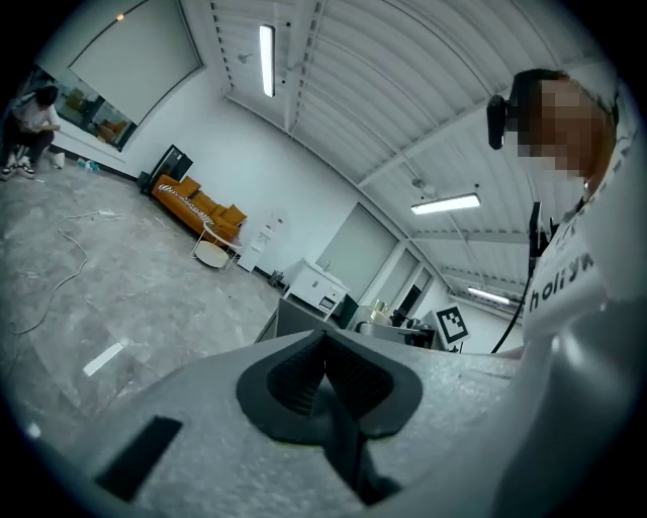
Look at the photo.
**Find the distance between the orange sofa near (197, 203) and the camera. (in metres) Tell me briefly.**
Looks like 2.40m.

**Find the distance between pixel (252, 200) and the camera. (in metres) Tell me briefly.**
Looks like 2.84m.

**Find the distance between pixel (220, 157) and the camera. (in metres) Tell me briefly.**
Looks like 2.55m.

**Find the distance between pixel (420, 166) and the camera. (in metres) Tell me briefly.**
Looks like 1.92m.

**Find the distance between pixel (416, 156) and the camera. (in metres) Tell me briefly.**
Looks like 1.82m.

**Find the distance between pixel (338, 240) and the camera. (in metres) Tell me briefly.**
Looks like 3.44m.

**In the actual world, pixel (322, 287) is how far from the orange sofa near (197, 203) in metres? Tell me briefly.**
Roughly 2.96m.

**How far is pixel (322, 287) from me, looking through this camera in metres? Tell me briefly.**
About 2.85m from the camera.

